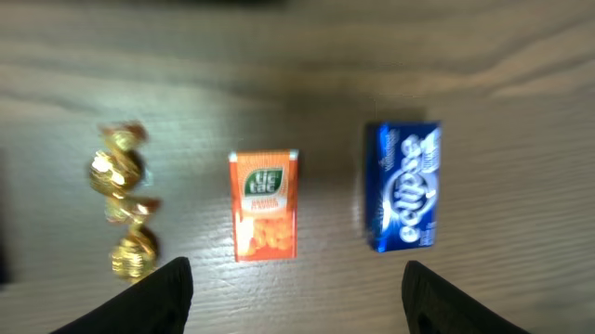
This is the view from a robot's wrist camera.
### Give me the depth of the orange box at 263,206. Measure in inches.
Roughly 6.5 in

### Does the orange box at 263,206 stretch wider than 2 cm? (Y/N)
Y

